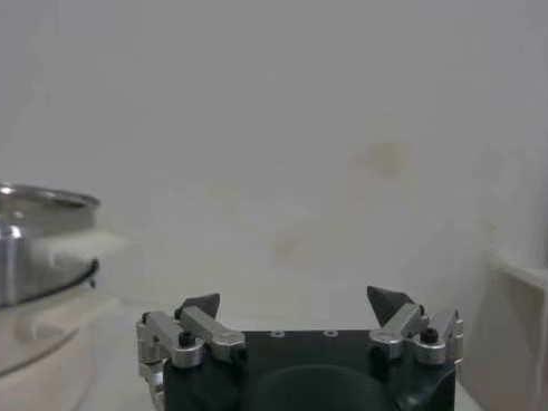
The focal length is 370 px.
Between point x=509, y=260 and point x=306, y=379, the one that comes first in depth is point x=306, y=379.
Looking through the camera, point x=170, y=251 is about 693 millimetres away.
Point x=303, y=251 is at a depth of 691 millimetres.
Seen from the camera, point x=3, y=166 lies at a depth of 707 millimetres.
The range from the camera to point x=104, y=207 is 694 millimetres.
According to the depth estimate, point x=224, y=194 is 687 millimetres from the camera.
